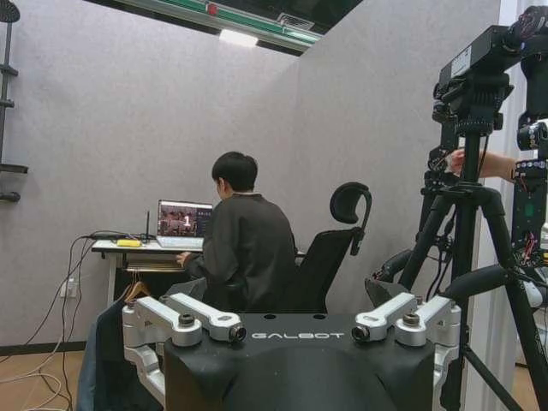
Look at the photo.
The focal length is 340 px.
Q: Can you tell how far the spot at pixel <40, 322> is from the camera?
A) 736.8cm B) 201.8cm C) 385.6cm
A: B
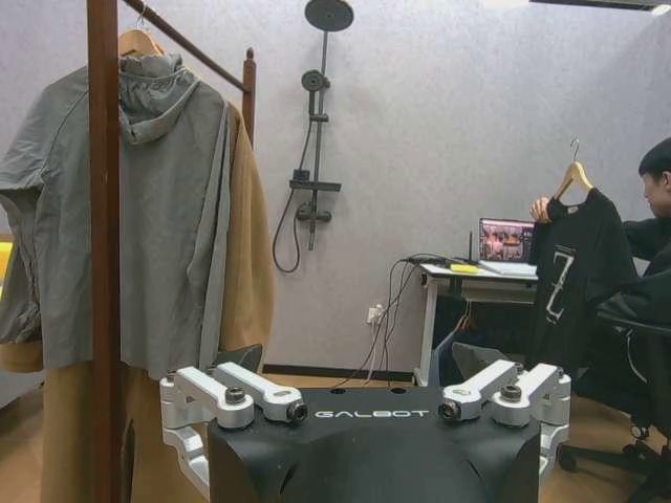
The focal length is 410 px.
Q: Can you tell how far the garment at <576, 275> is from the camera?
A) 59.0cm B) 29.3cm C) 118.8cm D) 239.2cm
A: C
